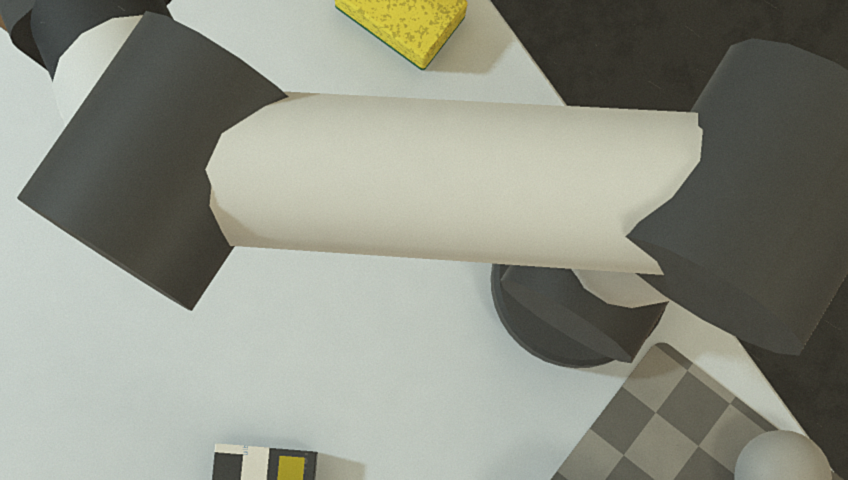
The surface at x=501, y=152 has a depth from the camera of 673 millimeters.
Behind the surface at x=199, y=236, at a greater camera distance, sits the surface at x=200, y=21, by 460 millimeters.
The camera's distance to the surface at x=102, y=369 comes out to 1113 millimeters.
The surface at x=421, y=66 appears at a camera distance of 1144 millimeters.
Measured from the camera, the surface at x=74, y=389 is 1111 millimeters away.
The distance separating the surface at x=102, y=369 and the surface at x=501, y=152 is roughly 535 millimeters.
The surface at x=703, y=462 appears at a camera distance of 1116 millimeters.
Going straight from the surface at x=199, y=236 to the surface at x=200, y=21 covers 493 millimeters.
